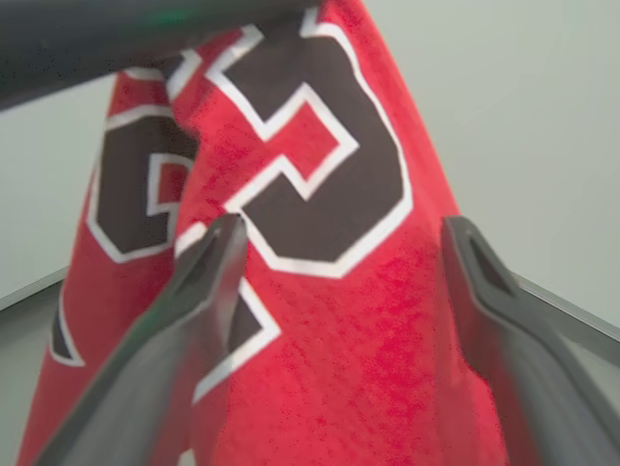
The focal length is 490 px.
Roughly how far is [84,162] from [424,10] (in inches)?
20.10

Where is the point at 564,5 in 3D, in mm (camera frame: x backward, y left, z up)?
(-557, -301, 270)

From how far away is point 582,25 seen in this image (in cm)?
55.2

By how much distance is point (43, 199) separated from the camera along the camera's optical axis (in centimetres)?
60.8

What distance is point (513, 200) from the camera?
0.710 meters

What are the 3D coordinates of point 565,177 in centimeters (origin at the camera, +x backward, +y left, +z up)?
(-64.0, -34.3, 7.5)

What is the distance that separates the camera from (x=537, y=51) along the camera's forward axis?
1.972 ft

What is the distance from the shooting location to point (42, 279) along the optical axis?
2.130ft

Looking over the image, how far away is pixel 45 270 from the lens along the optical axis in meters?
0.649

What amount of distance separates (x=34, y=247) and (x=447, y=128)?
60.0cm

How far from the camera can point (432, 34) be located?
69.4 cm

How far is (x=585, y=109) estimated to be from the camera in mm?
588

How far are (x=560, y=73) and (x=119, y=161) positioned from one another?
616 millimetres

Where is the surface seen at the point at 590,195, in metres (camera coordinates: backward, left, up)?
(-0.626, -0.370, 0.050)

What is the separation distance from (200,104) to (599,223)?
660mm

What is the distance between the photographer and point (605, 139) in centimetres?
58.4
